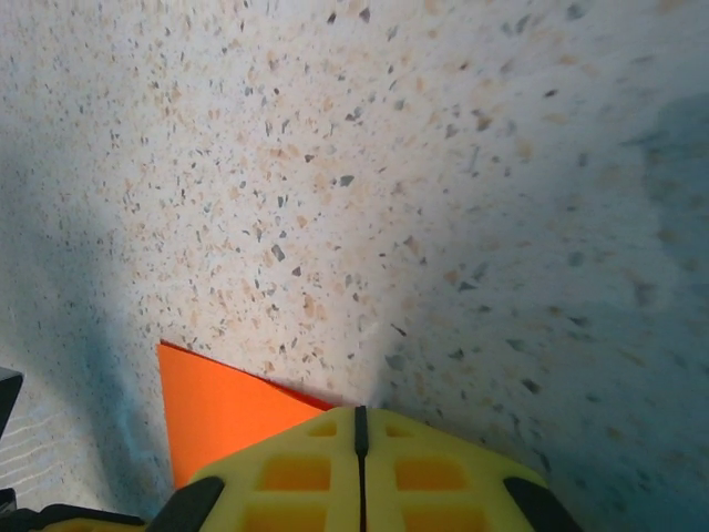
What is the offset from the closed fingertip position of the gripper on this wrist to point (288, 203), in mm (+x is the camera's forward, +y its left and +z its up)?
(10, 17, 50)

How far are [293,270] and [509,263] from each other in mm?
53

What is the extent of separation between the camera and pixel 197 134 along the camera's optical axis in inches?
4.78

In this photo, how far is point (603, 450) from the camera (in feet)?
0.221

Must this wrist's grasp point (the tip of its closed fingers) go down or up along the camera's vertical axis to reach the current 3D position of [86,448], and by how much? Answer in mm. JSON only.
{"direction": "down", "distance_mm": 62}

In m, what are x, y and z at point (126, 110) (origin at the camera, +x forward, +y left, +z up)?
(0.145, 0.078, 0.054)

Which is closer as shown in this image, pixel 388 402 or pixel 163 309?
pixel 388 402

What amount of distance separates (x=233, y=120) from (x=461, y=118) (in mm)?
63

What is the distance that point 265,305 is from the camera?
115mm

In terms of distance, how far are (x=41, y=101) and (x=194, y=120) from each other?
0.407ft

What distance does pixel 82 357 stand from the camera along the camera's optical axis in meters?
0.214

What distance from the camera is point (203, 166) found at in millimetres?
122

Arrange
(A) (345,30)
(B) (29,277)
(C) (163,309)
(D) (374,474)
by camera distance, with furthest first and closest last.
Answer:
(B) (29,277) → (C) (163,309) → (A) (345,30) → (D) (374,474)

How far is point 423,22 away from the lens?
7.4 centimetres

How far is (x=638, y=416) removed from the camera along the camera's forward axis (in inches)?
2.49

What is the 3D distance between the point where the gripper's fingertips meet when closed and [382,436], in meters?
0.018

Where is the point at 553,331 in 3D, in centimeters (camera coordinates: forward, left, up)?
(6.9, -3.2, -1.0)

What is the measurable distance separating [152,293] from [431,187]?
11.7 cm

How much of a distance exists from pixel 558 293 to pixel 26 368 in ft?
1.122

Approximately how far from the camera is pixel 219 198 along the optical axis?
0.393ft

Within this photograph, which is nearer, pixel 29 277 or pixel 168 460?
pixel 168 460

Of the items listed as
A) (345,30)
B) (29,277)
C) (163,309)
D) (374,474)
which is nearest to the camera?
(374,474)

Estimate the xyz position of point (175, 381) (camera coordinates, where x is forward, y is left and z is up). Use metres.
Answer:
(0.153, 0.064, -0.039)

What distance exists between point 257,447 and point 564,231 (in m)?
0.060

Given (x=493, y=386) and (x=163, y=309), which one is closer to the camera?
(x=493, y=386)

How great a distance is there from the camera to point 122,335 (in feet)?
0.584

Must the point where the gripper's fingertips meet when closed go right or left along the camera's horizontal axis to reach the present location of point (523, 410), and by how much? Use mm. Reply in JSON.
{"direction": "right", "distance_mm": 28}
